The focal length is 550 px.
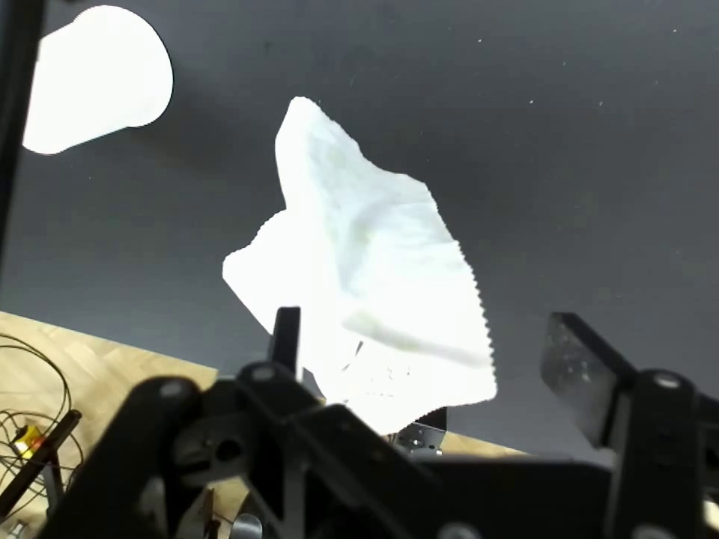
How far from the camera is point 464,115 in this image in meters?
0.406

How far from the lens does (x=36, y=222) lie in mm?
516

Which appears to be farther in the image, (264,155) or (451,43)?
(264,155)

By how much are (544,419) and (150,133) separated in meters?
0.452

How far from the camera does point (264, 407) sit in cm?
10.7

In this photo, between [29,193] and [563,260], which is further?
[29,193]

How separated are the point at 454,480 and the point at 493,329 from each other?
1.399 feet

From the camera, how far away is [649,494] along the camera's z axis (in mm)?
80

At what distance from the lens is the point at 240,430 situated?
11.2 centimetres

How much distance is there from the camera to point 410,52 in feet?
1.272

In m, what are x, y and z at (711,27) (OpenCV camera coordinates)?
(0.218, -0.151, 0.357)

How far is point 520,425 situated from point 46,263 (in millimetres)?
506

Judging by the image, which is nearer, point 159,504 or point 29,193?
point 159,504

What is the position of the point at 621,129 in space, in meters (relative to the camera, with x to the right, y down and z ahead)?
(0.182, -0.098, 0.398)

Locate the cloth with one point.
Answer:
(398, 261)

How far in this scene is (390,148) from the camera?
42.7 centimetres

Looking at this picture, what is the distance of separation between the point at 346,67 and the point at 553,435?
15.96 inches

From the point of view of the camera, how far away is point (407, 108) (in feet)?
1.342
